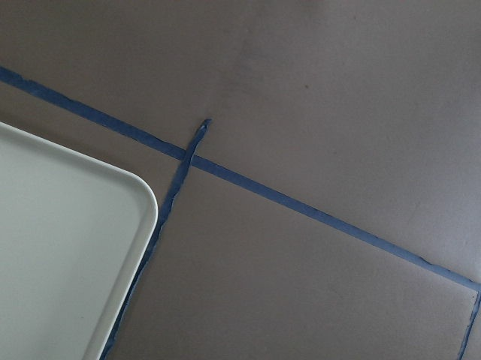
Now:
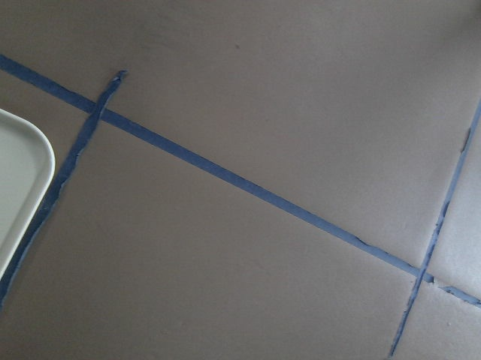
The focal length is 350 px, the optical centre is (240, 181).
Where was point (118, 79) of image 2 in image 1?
[204, 127]
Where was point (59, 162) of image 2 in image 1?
[159, 207]
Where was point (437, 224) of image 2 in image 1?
out of view
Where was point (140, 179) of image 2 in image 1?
[226, 217]
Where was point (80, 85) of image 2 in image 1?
[172, 136]
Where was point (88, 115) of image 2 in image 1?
[180, 162]
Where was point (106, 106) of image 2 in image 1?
[195, 153]
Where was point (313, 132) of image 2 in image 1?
[376, 160]
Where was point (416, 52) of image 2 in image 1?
[469, 74]
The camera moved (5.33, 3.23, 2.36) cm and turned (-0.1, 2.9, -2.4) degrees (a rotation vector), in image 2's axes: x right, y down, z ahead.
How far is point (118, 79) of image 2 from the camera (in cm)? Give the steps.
Same point in image 1: (204, 127)
Lens distortion: small
With the camera's turn undone = (204, 127) rotated by (0.1, -2.9, 2.4) degrees = (188, 124)
Parallax in x = 188 − 118 = 70 px
Pixels from centre = 188 − 240 = -52 px
Depth = (focal length × move right − pixels from centre × move ahead) ÷ parallax = (350 × 5.33 − (-52) × 2.36) ÷ 70 = (1865.5 − (-122.72)) ÷ 70 = 1988.22 ÷ 70 = 28.4 cm
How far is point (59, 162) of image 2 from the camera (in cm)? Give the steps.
Same point in image 1: (159, 207)
Lens distortion: small
With the camera's turn undone = (159, 207) rotated by (0.1, -2.9, 2.4) degrees = (139, 203)
Parallax in x = 139 − 59 = 80 px
Pixels from centre = 139 − 240 = -101 px
Depth = (focal length × move right − pixels from centre × move ahead) ÷ parallax = (350 × 5.33 − (-101) × 2.36) ÷ 80 = (1865.5 − (-238.36)) ÷ 80 = 2103.86 ÷ 80 = 26.3 cm
